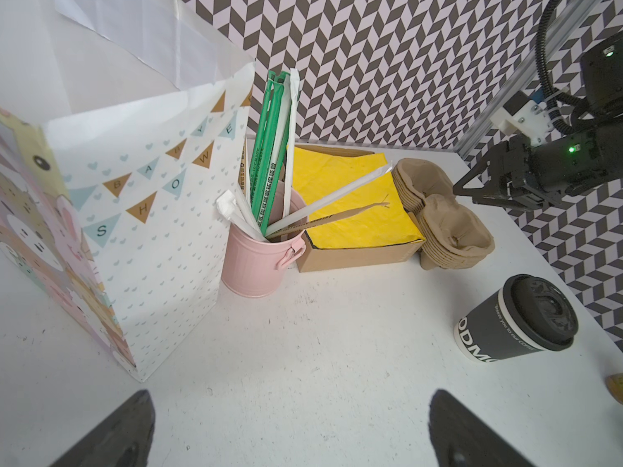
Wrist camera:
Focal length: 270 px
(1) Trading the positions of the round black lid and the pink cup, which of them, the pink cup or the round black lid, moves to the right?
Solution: The pink cup.
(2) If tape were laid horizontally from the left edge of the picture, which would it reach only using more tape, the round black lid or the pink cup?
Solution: The round black lid.
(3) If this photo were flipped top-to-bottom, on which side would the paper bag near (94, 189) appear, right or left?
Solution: Left.
